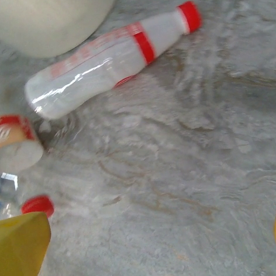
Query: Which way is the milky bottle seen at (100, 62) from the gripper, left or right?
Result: left
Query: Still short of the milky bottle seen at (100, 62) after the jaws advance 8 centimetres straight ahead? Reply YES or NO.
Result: YES
